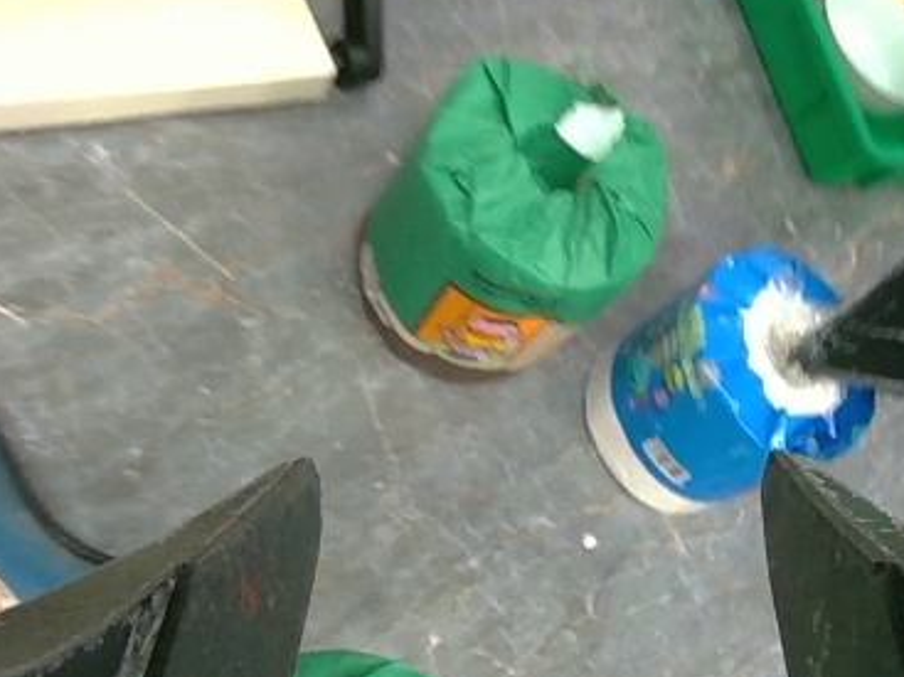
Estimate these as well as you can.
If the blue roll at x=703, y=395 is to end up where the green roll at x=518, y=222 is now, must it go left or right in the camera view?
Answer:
left
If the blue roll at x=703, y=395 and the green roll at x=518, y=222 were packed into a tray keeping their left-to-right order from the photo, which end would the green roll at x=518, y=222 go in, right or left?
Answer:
left
